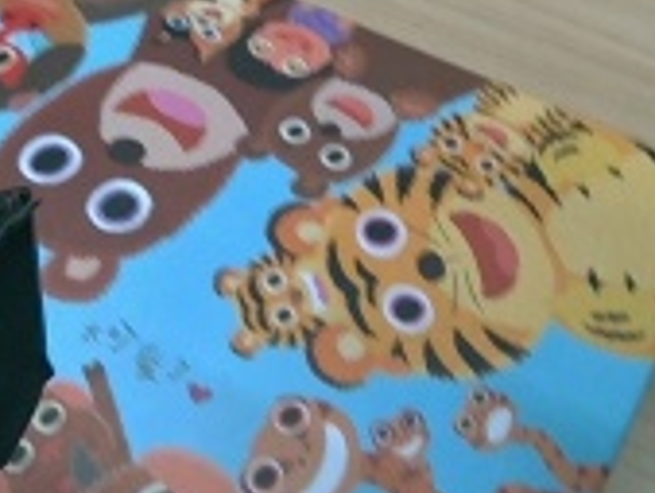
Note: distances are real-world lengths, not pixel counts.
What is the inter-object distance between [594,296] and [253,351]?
0.056 m

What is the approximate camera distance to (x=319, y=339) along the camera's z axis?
0.135 meters

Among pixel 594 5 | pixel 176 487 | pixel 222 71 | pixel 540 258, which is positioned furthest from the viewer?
pixel 594 5

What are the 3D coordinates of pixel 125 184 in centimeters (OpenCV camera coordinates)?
(-3.7, -1.1, 15.2)

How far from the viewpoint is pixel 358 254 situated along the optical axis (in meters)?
0.143

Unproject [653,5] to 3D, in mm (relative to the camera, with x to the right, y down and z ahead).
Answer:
(102, -75, 260)

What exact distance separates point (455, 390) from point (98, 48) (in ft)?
0.333

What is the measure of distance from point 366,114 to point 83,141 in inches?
2.13

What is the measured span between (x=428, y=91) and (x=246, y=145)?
0.038 metres

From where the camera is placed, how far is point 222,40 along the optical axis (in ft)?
0.571

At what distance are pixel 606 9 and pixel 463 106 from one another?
123mm

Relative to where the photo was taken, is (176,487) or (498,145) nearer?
(176,487)

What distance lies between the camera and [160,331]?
135mm

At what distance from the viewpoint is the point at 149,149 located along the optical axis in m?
0.157

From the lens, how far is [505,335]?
0.135 meters

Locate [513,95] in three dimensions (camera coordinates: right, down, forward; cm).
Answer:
(3.6, -3.0, 16.5)

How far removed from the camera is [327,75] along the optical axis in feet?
0.551

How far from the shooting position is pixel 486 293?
13.9cm

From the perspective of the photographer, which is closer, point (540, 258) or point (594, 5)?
point (540, 258)

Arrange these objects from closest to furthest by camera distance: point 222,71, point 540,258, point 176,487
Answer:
point 176,487, point 540,258, point 222,71

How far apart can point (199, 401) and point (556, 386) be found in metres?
0.054

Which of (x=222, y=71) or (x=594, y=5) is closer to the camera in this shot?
(x=222, y=71)

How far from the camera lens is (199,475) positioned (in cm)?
12.2
